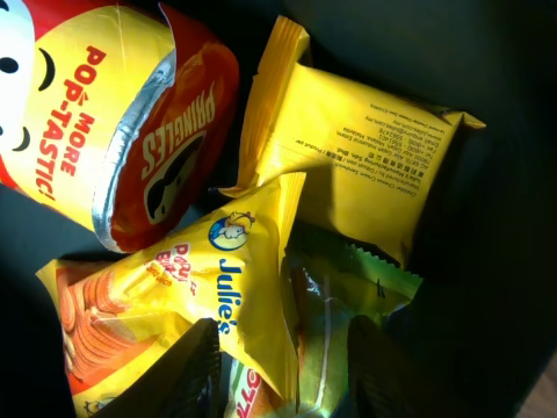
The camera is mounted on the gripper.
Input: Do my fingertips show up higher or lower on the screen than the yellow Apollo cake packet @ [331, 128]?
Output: Lower.
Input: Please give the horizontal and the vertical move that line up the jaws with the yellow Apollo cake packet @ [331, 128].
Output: 0.6 in right; 1.7 in up.
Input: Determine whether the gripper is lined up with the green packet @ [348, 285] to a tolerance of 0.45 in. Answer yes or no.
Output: No.
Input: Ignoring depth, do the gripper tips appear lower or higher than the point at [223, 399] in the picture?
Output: Higher.
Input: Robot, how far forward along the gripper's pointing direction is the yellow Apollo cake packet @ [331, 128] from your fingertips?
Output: 1.8 in.
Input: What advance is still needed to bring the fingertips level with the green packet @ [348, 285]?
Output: 1.4 in.
